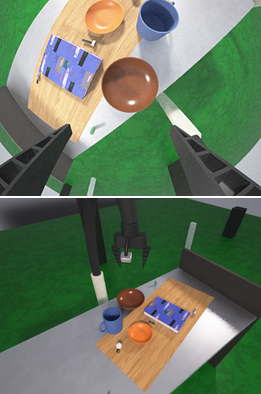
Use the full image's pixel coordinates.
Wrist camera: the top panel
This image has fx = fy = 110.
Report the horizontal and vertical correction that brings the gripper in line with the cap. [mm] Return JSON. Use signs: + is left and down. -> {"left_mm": 127, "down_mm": 170}
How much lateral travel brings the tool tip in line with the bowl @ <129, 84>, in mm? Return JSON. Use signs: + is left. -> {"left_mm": -12}
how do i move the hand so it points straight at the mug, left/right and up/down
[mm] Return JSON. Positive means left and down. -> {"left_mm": -96, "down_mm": -210}
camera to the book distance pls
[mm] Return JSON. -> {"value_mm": 303}
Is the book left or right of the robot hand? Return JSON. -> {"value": "left"}
